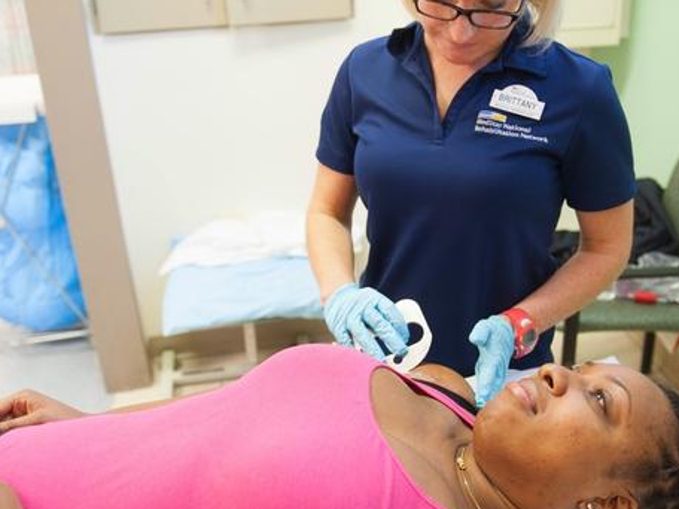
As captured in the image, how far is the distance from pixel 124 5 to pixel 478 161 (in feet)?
5.65

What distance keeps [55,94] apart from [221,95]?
561mm

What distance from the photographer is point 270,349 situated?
10.1 feet

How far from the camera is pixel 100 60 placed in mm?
2603

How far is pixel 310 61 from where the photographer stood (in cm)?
273

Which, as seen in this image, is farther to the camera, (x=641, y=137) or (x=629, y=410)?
(x=641, y=137)

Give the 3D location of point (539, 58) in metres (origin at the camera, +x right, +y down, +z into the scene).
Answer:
(0.33, -0.32, 1.23)

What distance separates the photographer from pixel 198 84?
269cm

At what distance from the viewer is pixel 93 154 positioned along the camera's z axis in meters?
2.46

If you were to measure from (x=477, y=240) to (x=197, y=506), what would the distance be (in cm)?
62

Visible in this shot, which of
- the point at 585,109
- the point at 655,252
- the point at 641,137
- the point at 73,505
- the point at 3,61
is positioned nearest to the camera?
the point at 73,505

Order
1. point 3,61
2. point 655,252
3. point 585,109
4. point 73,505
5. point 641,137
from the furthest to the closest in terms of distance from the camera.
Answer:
point 3,61 > point 641,137 > point 655,252 > point 585,109 > point 73,505

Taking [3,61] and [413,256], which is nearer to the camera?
[413,256]

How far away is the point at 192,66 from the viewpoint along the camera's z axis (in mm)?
2663

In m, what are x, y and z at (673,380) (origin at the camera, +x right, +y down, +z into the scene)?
(1.21, 0.45, 2.69)

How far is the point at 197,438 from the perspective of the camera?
105 cm

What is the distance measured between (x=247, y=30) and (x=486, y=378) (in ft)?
5.90

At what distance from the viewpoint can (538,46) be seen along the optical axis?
1239 millimetres

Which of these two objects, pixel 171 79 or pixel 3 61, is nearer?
pixel 171 79

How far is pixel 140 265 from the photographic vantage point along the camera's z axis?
2918 mm

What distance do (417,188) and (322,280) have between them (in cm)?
28

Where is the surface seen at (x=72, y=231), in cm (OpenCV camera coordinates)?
(-87, -8, 256)

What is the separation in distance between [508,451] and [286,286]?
1558 millimetres
